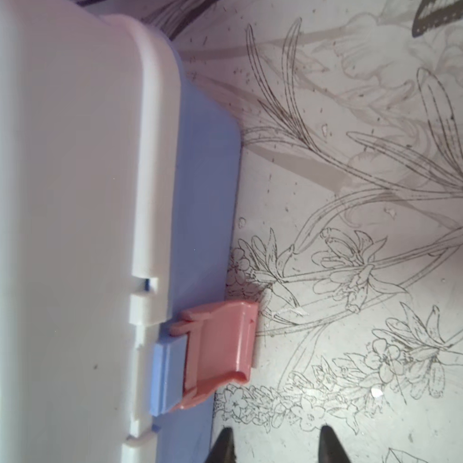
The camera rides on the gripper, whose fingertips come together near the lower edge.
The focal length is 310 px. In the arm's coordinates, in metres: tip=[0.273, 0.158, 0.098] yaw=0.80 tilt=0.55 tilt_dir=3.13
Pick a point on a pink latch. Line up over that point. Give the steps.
Pink latch: pixel (216, 325)
Going straight down, the gripper lands at: (338, 352)
Error right in the picture ≈ -0.054 m
Error up in the picture ≈ 0.018 m
Picture right, in the arm's axes = (cos(yaw), sin(yaw)) = (cos(0.80), sin(0.80)) = (0.697, 0.717)
Picture up, in the arm's axes = (-sin(yaw), cos(yaw)) = (-0.717, 0.697)
Move = error right × picture right + error up × picture up = -0.054 × (0.697, 0.717) + 0.018 × (-0.717, 0.697) = (-0.051, -0.026) m
New position = tip + move = (0.273, 0.158) + (-0.051, -0.026) = (0.222, 0.132) m
Distance to move = √((-0.051)² + (-0.026)²) = 0.057 m
Lined up already (within 0.02 m)? 0.057 ≥ 0.02, so no
